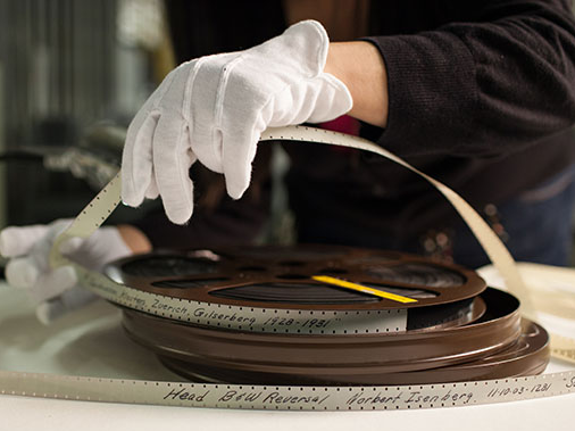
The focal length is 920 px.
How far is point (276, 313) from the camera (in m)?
0.619
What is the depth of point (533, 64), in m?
0.719
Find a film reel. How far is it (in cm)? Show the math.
Pixel: (296, 290)
Edges: (105, 270), (473, 297)
Size in pixels = sqrt((473 - 105)**2 + (297 - 270)**2) = 369 px
Physical size ~ 27.6 cm
Distance = focal length * physical size / size in pixels = 920 * 27.6 / 369 = 68.8 cm
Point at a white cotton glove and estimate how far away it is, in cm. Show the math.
Pixel: (226, 116)
Edges: (122, 184), (326, 50)
Size in pixels = sqrt((326 - 122)**2 + (184 - 50)**2) = 244 px
Physical size ~ 16.9 cm
Distance = focal length * physical size / size in pixels = 920 * 16.9 / 244 = 63.7 cm
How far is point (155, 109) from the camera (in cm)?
64.3
